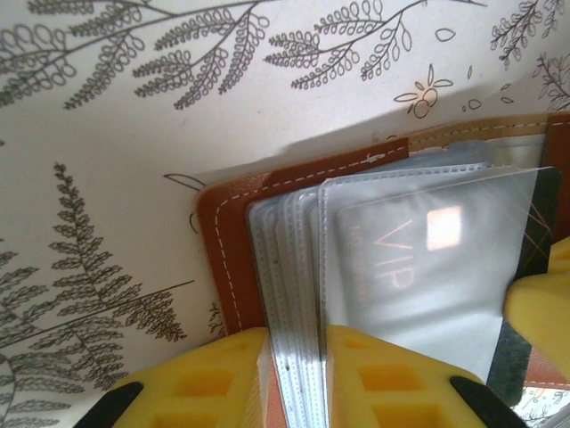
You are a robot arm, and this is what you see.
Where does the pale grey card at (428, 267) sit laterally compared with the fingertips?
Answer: 3.8 cm right
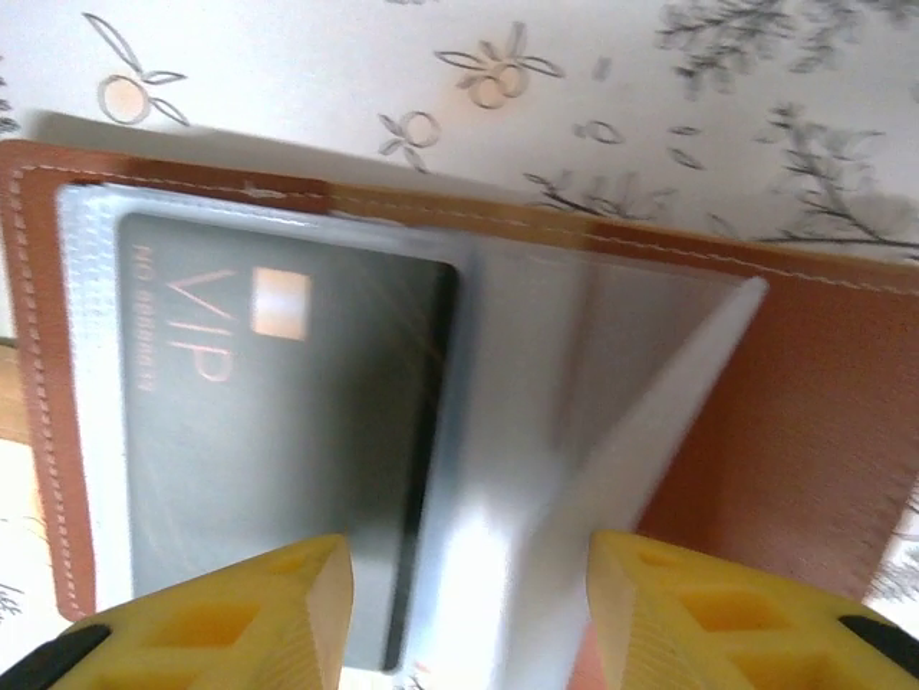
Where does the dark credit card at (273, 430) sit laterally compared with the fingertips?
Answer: 3.5 cm left
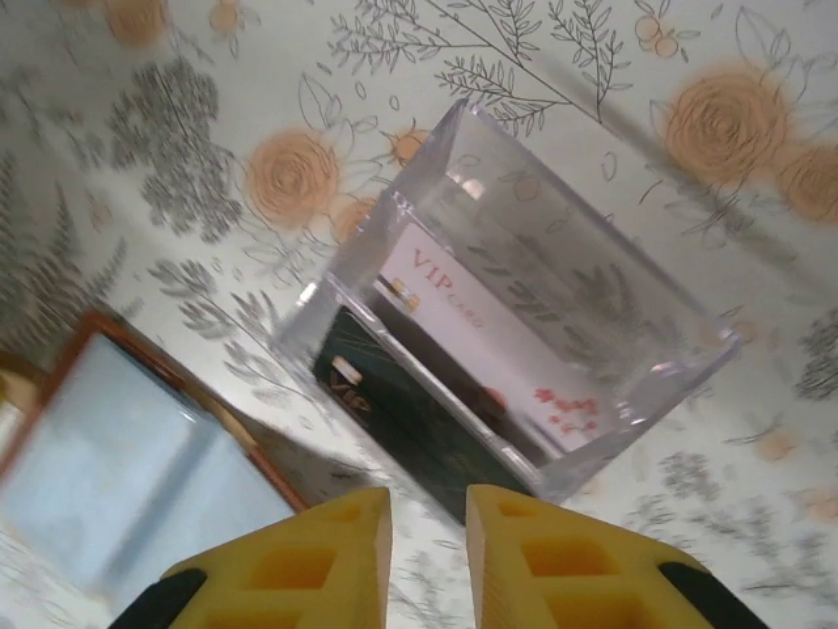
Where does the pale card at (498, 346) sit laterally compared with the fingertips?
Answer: 2.2 cm right
